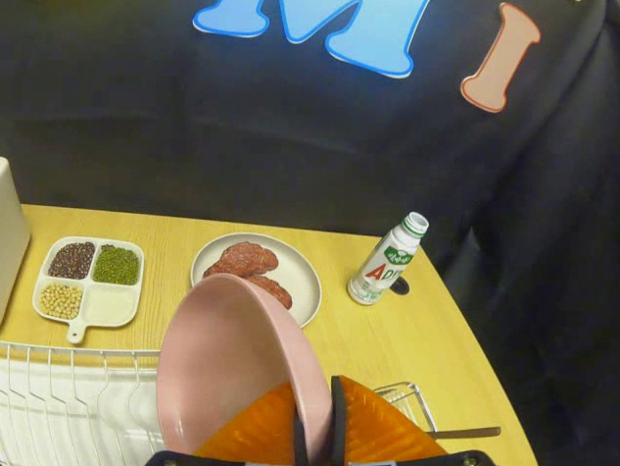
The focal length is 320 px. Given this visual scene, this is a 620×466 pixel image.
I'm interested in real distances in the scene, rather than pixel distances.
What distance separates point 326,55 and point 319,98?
8.5 centimetres

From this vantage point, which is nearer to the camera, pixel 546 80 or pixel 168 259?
pixel 168 259

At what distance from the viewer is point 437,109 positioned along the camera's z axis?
52.9 cm

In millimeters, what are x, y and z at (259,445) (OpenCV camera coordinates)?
(-17, 75, 78)

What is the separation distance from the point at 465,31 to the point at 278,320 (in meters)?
0.606

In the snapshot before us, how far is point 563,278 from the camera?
0.628 meters

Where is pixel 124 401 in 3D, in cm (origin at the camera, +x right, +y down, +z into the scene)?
(-21.3, 21.2, 26.8)

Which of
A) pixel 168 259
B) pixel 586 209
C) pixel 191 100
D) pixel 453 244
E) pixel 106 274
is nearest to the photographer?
pixel 106 274

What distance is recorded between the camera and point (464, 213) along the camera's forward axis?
0.810 metres

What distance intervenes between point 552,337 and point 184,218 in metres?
0.946

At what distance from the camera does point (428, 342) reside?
504 millimetres

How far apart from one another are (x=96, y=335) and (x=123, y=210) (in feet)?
0.962

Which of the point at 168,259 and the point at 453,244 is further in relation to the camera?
the point at 453,244

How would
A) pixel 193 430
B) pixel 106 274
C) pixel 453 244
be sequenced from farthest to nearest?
pixel 453 244 → pixel 106 274 → pixel 193 430

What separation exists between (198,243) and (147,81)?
319 millimetres

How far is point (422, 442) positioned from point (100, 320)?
409mm

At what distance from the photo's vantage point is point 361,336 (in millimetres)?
477

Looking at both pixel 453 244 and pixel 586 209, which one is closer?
pixel 586 209

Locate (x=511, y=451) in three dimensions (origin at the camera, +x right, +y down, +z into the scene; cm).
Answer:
(34.2, 42.0, 33.3)

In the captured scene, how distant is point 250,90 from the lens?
444 millimetres

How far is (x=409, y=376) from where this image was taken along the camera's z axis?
1.424 feet

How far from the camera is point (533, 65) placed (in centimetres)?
48.2

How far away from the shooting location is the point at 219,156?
51.3cm
